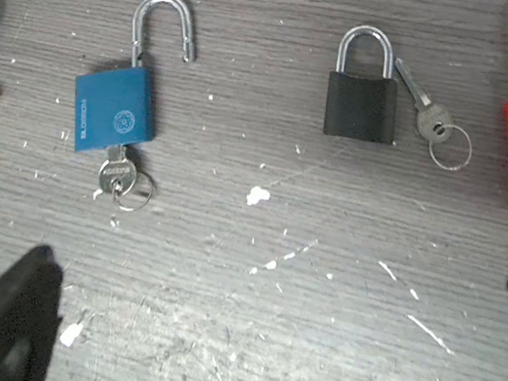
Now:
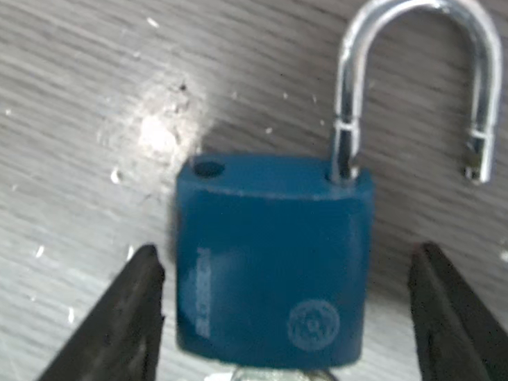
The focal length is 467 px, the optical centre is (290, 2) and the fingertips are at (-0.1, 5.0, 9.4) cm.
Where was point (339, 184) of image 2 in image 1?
[135, 66]
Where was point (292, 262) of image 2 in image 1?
[116, 96]
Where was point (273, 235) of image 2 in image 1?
[108, 87]
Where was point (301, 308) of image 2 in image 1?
[118, 114]
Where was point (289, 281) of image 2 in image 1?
[114, 104]
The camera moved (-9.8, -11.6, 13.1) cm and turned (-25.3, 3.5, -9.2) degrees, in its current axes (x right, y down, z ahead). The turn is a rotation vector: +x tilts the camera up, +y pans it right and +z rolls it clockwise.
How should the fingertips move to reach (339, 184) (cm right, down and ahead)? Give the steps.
Same point in image 1: (135, 66)
Lens distortion: small
Without the rotation = (135, 66) rotated by (25.3, -3.5, 9.2) degrees = (102, -176)
Shift in y = -176 - 184 = -360 px
Pixels from centre = -176 - 2 = -178 px
Depth = (focal length * move down - pixels from centre * move ahead) / shift = (467 * (-11.6) - (-178) * 13.1) / (-360) = (-5417.2 - (-2331.8)) / (-360) = -3085.4 / (-360) = 8.6 cm
Right of the camera: about 0.9 cm
Down from the camera: about 3.1 cm
Offset = (right, down, depth) - fingertips = (0.9, 3.1, 8.6) - (-0.1, 5.0, 9.4) = (1.0, -1.9, -0.8) cm
Between the fingers? no
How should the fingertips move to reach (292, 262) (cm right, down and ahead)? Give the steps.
Same point in image 1: (116, 96)
Lens distortion: small
Without the rotation = (116, 96) rotated by (25.3, -3.5, 9.2) degrees = (82, -147)
Shift in y = -147 - 262 = -409 px
Pixels from centre = -147 - 2 = -149 px
Depth = (focal length * move down - pixels from centre * move ahead) / shift = (467 * (-11.6) - (-149) * 13.1) / (-409) = (-5417.2 - (-1951.9)) / (-409) = -3465.3 / (-409) = 8.5 cm
Right of the camera: about 0.0 cm
Down from the camera: about 4.4 cm
Offset = (right, down, depth) - fingertips = (0.0, 4.4, 8.5) - (-0.1, 5.0, 9.4) = (0.1, -0.6, -0.9) cm
Between the fingers? yes
